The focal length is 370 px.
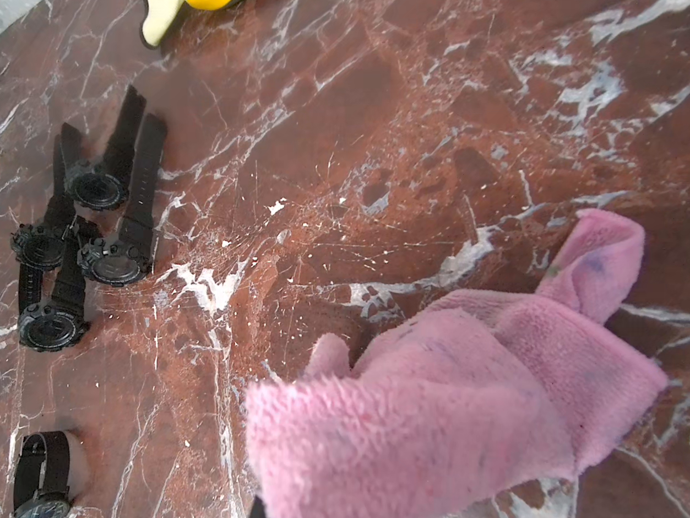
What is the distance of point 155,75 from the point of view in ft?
1.21

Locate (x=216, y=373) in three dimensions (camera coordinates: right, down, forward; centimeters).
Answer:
(-9.6, 7.9, 26.0)

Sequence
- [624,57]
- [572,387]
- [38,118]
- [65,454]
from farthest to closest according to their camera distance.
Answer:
[38,118] > [65,454] > [624,57] > [572,387]

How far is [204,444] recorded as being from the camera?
0.25 meters

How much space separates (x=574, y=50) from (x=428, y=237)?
11.8 cm

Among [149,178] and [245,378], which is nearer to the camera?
[245,378]

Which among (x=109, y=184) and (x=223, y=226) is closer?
(x=223, y=226)

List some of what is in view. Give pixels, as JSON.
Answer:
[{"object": "pink cloth", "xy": [422, 422]}]

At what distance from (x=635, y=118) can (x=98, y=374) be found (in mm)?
407

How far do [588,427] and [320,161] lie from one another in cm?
20.4

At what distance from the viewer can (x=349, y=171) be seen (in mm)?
262

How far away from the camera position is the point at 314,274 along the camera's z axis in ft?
0.83

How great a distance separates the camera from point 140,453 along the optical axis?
26.6 cm

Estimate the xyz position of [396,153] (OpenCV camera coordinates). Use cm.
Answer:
(3.0, -6.3, 25.3)

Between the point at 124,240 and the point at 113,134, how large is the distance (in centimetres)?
11.1

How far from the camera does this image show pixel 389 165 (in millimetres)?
253

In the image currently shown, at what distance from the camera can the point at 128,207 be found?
0.28m

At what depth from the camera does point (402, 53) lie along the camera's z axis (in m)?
0.27
